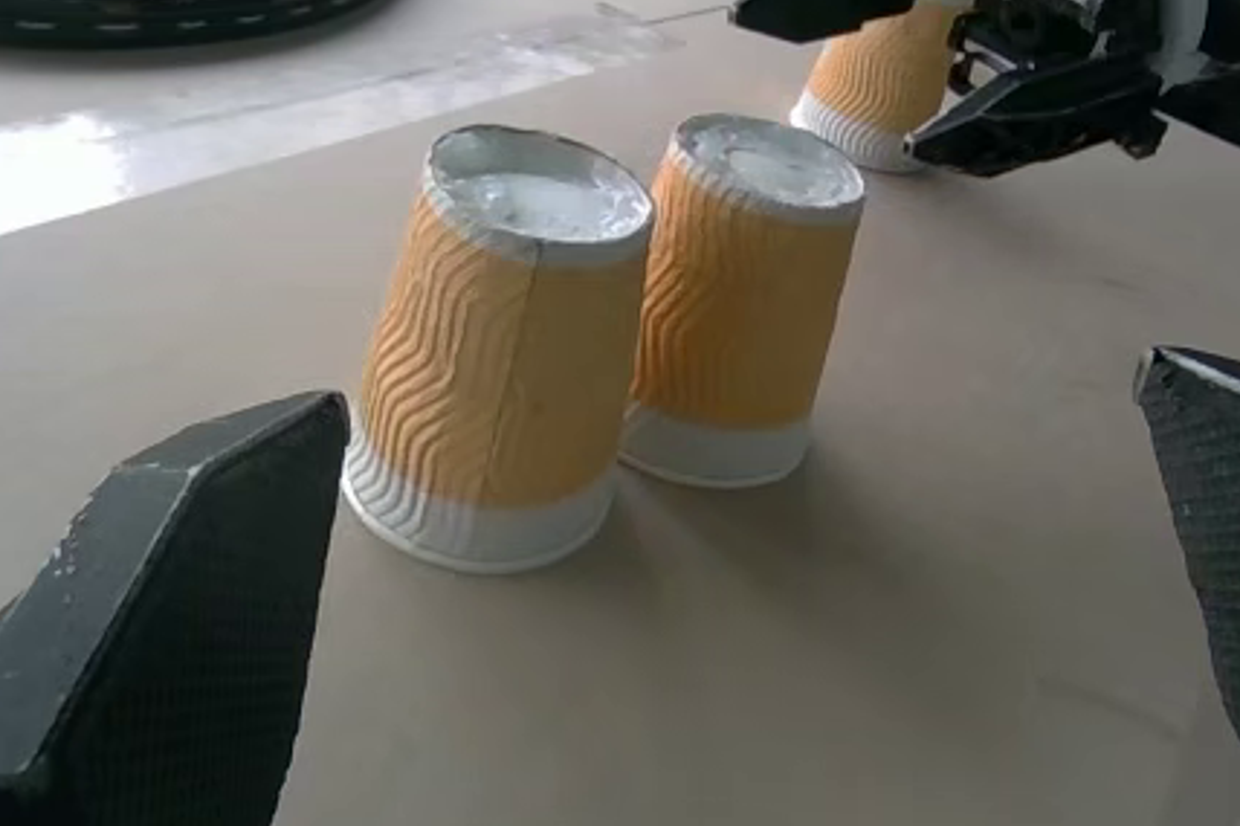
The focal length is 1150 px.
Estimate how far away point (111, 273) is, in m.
0.320
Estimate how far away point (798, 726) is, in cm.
25.2
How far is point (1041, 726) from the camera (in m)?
0.270
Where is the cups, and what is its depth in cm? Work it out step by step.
Location: (502, 346)
Opposite edges: (463, 569), (536, 131)
Size in pixels = √((536 − 463)² + (569 − 131)²) = 444 px
Actual size ≈ 10.3 cm
Depth = focal length × actual size ÷ size in pixels = 1150 × 10.3 ÷ 444 = 26.7 cm
